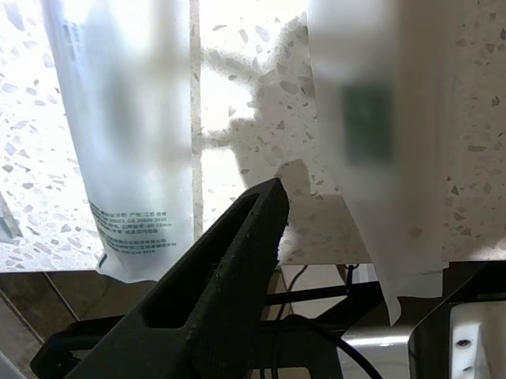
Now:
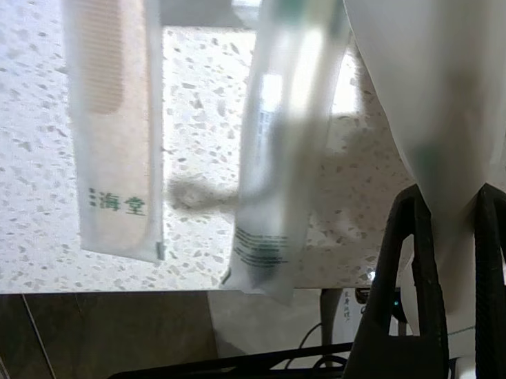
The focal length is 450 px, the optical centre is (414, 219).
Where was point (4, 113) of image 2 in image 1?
out of view
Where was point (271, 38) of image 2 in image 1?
out of view
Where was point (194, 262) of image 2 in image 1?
[64, 239]
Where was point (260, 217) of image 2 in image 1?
[115, 190]
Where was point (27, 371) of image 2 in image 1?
[26, 293]
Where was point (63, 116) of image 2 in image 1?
out of view
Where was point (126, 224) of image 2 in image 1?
out of view
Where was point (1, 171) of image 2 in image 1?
out of view
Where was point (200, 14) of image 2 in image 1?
out of view
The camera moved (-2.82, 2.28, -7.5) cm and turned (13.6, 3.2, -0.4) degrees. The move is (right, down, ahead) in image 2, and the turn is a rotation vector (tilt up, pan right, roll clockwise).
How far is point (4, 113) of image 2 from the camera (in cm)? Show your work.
Match in image 1: out of view, so can't triangulate
Estimated depth: about 19.1 cm
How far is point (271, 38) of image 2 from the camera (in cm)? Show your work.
Match in image 1: out of view, so can't triangulate
Estimated depth: about 18.3 cm
